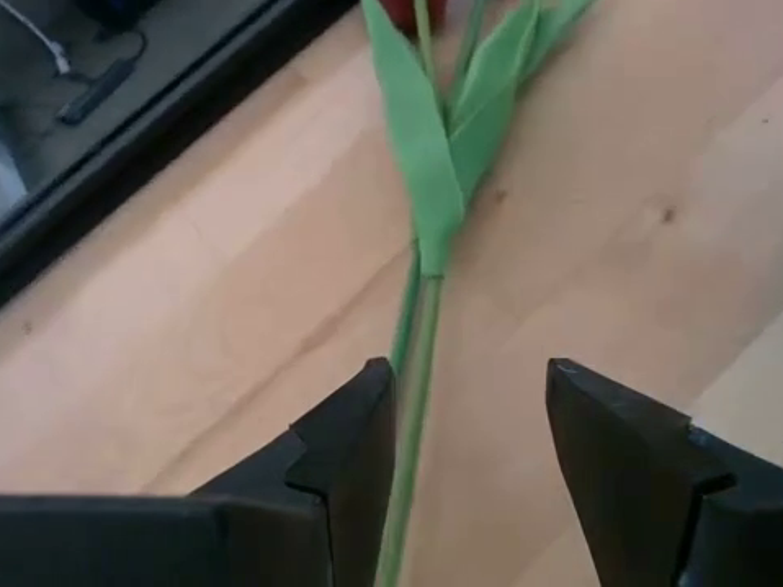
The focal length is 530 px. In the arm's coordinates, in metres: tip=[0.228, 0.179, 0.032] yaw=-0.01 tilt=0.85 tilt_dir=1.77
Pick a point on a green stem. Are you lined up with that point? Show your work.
Green stem: pixel (412, 406)
Spot straight below the gripper: (492, 434)
Gap right in the picture: about -0.022 m
Gap up in the picture: about 0.010 m
Picture right, in the arm's axes = (cos(yaw), sin(yaw)) = (cos(-0.01), sin(-0.01)) = (1.000, -0.010)
Picture up, in the arm's axes = (-sin(yaw), cos(yaw)) = (0.010, 1.000)
Move = gap right * picture right + gap up * picture up = -0.022 * (1.000, -0.010) + 0.010 * (0.010, 1.000) = (-0.022, 0.010) m
Target = tip + move = (0.228, 0.179) + (-0.022, 0.010) = (0.206, 0.189) m
Length of the move = sqrt((-0.022)^2 + 0.010^2) = 0.024 m
Lined up (within 0.02 m)? 0.024 >= 0.02, so no
